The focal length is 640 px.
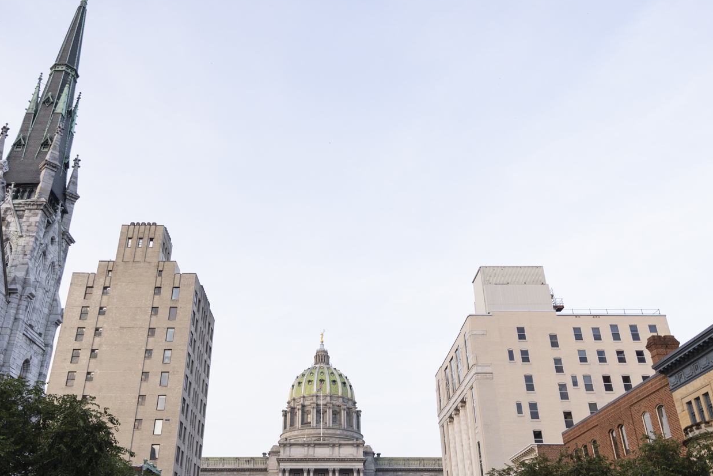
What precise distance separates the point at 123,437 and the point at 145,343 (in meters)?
11.2

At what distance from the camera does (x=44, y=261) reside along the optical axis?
3938cm

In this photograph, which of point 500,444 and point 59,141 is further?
point 500,444

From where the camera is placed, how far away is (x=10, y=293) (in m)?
33.8

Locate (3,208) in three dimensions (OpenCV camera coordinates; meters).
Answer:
(-21.19, -1.74, 37.31)

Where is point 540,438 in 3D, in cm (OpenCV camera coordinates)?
(1607, 1759, 5626)

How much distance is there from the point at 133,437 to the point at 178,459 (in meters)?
5.62

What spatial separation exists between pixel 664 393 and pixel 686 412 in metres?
2.30

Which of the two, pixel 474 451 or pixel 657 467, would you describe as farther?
pixel 474 451

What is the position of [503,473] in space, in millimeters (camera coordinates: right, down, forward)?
(8523, 13763, 37352)

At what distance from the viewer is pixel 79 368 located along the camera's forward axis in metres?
72.8

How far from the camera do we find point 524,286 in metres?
65.5

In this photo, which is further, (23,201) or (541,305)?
(541,305)

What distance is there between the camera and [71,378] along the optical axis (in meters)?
72.4

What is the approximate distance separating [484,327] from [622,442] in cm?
2519

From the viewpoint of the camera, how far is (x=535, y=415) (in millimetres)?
56988

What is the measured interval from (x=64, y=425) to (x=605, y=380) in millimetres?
50747

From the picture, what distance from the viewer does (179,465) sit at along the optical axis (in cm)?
6948

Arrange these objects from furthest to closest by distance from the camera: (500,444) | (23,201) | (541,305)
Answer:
(541,305) → (500,444) → (23,201)

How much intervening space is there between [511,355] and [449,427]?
54.7 feet

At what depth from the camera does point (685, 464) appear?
2225 cm

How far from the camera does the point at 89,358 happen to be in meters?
73.5

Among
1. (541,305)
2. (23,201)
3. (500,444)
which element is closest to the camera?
(23,201)
